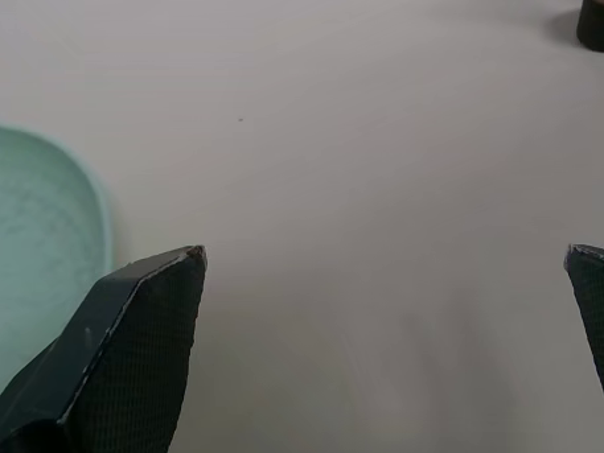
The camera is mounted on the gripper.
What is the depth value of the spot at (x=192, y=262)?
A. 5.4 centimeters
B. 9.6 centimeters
B
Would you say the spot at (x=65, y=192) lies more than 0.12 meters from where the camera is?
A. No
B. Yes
B
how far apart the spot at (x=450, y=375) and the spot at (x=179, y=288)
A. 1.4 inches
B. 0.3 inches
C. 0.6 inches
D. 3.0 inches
D
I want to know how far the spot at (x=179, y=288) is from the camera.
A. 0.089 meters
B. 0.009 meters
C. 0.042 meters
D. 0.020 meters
A
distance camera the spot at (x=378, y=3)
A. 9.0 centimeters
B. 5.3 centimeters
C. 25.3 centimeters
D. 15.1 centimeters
C
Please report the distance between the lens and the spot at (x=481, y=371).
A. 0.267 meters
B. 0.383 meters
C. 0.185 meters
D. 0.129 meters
D
